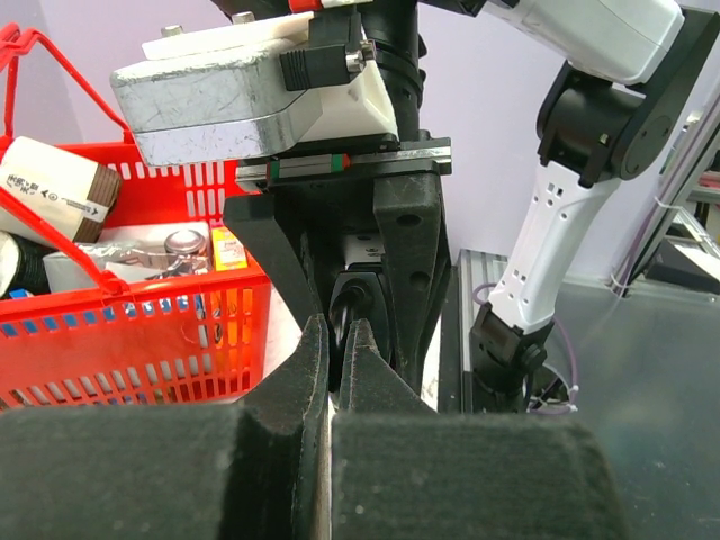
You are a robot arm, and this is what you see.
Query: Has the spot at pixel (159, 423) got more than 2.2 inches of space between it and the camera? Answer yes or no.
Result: no
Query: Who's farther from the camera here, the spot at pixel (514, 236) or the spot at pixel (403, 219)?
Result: the spot at pixel (514, 236)
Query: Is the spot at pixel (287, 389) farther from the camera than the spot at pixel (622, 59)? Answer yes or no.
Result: no
